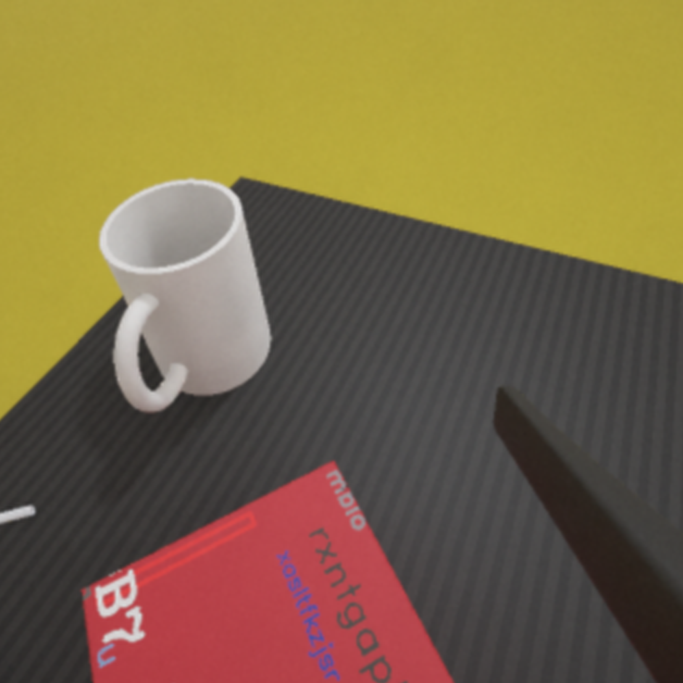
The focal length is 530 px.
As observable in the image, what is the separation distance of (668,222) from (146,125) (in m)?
1.78

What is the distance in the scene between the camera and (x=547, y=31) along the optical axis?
2.20m

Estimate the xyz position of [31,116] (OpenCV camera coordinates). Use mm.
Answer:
(-1364, -977, 2041)

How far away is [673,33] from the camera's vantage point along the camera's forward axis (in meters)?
2.10

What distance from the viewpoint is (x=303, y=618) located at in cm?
19.1

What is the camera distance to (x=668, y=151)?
1619mm

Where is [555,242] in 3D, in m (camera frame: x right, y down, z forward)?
(0.548, -0.267, 1.409)

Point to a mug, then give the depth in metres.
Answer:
(190,299), 0.245 metres

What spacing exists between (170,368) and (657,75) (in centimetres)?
226.9

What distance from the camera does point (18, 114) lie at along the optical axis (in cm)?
206.3

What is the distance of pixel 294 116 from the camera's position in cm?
189.1

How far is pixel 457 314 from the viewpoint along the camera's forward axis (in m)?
0.34

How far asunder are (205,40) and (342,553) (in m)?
2.85

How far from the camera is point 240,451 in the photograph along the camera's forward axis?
0.29 metres
